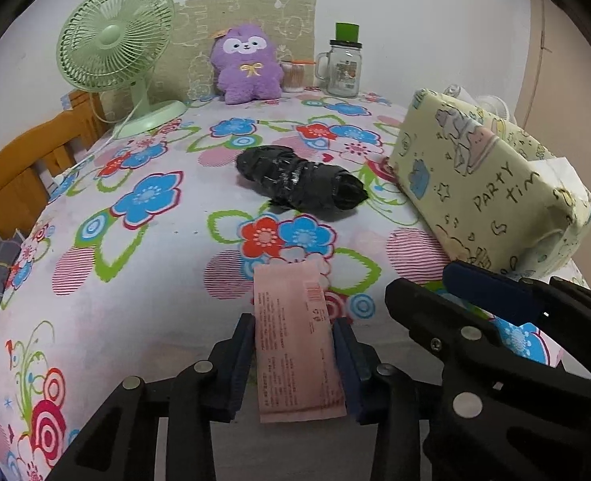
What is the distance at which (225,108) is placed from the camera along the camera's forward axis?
1.361ft

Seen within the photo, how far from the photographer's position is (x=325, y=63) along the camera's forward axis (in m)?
0.45

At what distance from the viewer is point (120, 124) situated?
0.37 m

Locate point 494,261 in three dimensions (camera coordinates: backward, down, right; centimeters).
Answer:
(-11.2, 1.0, 12.1)

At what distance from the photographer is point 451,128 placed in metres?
0.13

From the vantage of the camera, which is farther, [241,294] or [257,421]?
[241,294]

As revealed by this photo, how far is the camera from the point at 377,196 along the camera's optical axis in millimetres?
212

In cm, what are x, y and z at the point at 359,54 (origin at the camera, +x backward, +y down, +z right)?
(-41.6, -41.7, 14.2)

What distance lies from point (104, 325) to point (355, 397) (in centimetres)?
15.5

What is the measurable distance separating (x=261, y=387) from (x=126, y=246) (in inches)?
6.11

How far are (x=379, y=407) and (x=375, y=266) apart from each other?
0.352 ft

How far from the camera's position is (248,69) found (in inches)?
15.57

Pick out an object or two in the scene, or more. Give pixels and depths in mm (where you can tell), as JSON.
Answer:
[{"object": "green fan", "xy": [116, 48]}, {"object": "worktop", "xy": [161, 259], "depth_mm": 158}, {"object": "glass jar", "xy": [342, 67]}, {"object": "flat pink packet", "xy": [297, 339], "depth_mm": 110}, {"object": "purple plush toy", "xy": [247, 65], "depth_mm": 393}]

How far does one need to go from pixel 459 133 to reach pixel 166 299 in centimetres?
21.9

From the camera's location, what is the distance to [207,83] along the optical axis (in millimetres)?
490

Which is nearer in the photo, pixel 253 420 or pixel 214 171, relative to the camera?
pixel 253 420

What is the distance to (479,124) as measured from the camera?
107mm

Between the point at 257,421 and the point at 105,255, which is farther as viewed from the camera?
the point at 105,255
